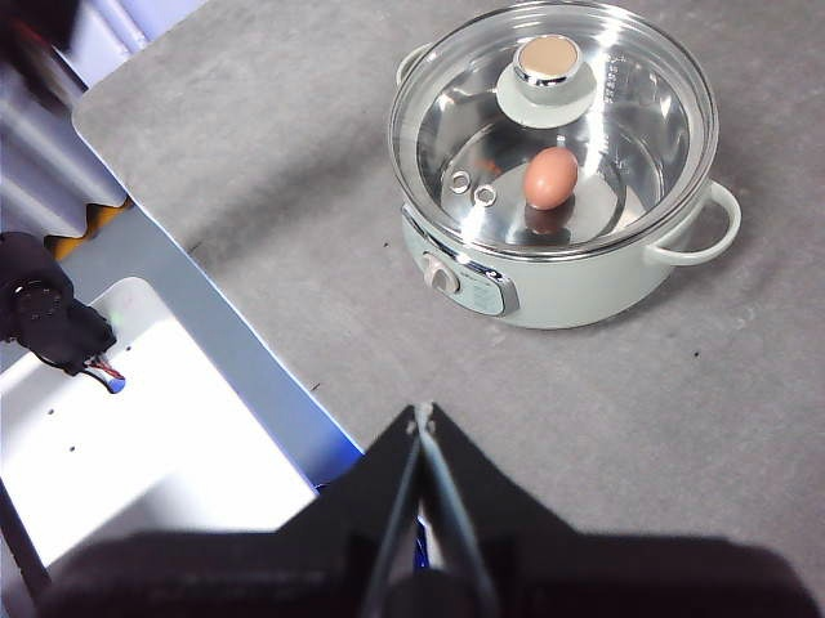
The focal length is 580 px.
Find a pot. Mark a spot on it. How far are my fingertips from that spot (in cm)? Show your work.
Where the fingertips would meet: pixel (422, 419), depth ≈ 13.4 cm
Pot: pixel (554, 276), depth ≈ 40.9 cm
Forward = object depth - fingertip depth = 40.9 - 13.4 = 27.5 cm
Right of the fingertips ≈ 9.3 cm
Down from the fingertips ≈ -4.8 cm
Straight-line distance = sqrt(forward^2 + right^2 + down^2) = sqrt(27.5^2 + 9.3^2 + (-4.8)^2) = 29.4 cm
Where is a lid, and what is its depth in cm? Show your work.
Pixel: (554, 122)
Opposite edges: (389, 126), (715, 134)
Apparent span = sqrt((715 - 389)^2 + (134 - 126)^2) = 326 px
Physical span ≈ 24.1 cm
Distance = focal length * physical span / apparent span = 580 * 24.1 / 326 = 42.9 cm
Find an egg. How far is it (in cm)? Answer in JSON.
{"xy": [553, 175], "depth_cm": 48.2}
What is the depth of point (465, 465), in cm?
9.9
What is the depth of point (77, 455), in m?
0.531
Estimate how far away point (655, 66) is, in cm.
45.1
